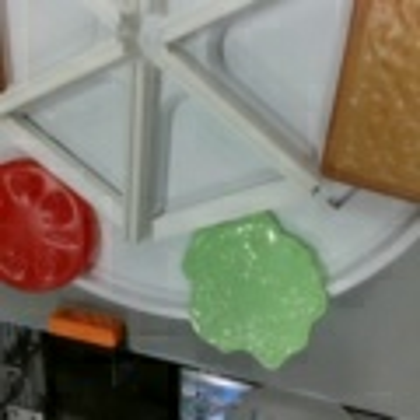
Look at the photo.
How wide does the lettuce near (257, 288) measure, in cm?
~6.9 cm
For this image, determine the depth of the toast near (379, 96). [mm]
~191 mm
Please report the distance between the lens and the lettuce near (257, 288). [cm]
~24.6 cm
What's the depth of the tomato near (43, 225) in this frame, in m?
~0.269 m
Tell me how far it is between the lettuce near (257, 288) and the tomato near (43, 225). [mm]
~113 mm
